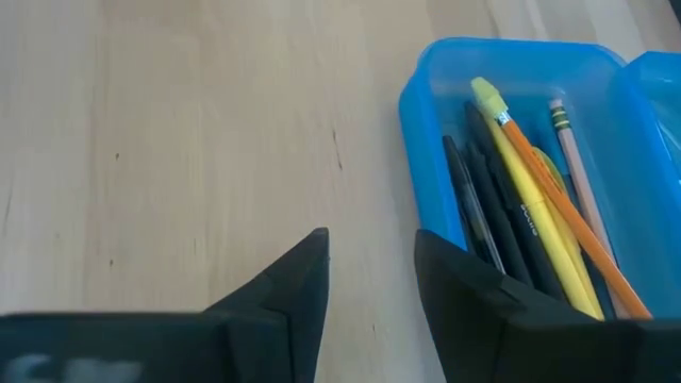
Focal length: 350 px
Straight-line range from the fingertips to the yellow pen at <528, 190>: thirteen centimetres.
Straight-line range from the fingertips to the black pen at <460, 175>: ten centimetres.
